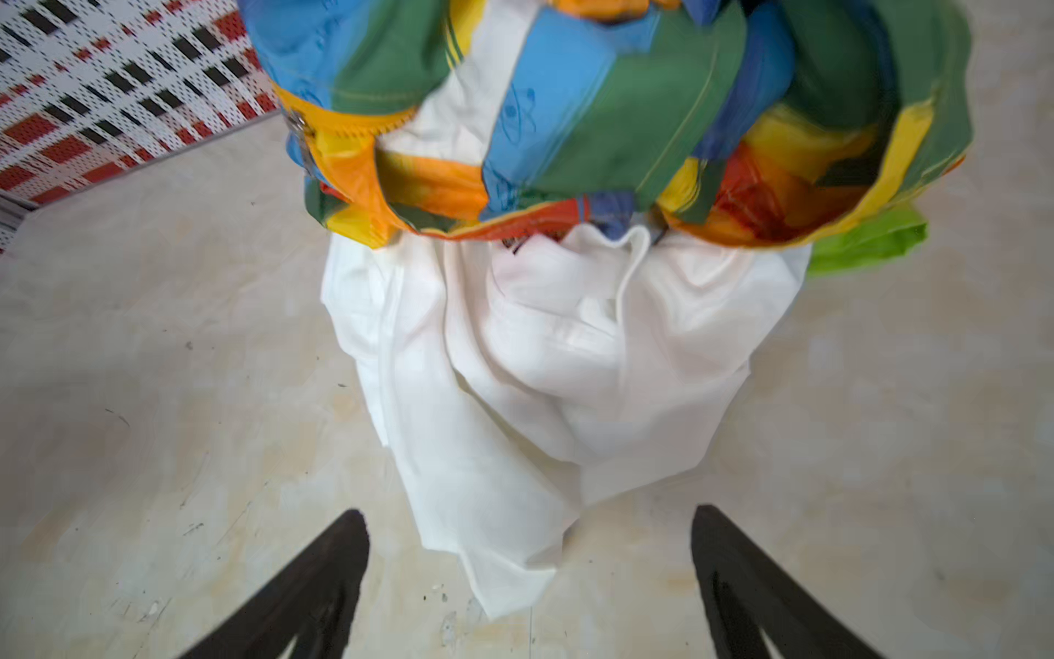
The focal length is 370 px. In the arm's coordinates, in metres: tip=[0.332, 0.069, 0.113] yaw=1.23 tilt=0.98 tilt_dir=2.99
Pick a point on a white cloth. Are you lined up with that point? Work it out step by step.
White cloth: pixel (579, 348)
Spot straight below the gripper: (586, 531)
Gap right in the picture ≈ 0.013 m
Gap up in the picture ≈ 0.059 m
Picture right, in the arm's axes = (cos(yaw), sin(yaw)) = (cos(1.23), sin(1.23)) = (0.334, 0.942)
Picture up, in the arm's axes = (-sin(yaw), cos(yaw)) = (-0.942, 0.334)
Move = gap right × picture right + gap up × picture up = 0.013 × (0.334, 0.942) + 0.059 × (-0.942, 0.334) = (-0.051, 0.032) m
Goal = tip + move = (0.332, 0.069) + (-0.051, 0.032) = (0.281, 0.101) m
Length of the move = √((-0.051)² + 0.032²) = 0.060 m
Lined up (within 0.02 m)? 0.060 ≥ 0.02, so no
